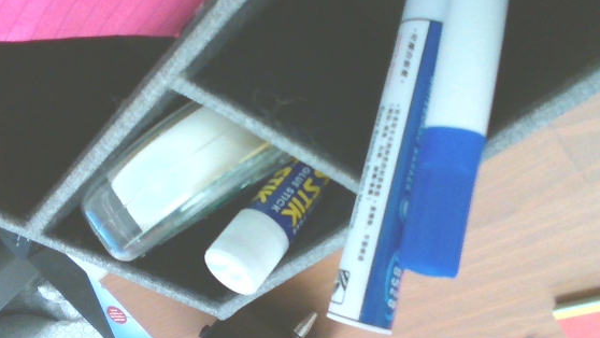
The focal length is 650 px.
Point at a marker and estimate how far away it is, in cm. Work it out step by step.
Location: (462, 86)
Edge pixels: (432, 82), (493, 93)
Apparent size = sqrt((493 - 432)^2 + (93 - 82)^2) = 62 px
Actual size: about 1.4 cm
Distance from the camera = focal length * actual size / apparent size = 650 * 1.4 / 62 = 14.7 cm
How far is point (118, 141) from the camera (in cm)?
17.0
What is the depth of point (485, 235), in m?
0.262
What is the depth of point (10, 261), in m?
0.884
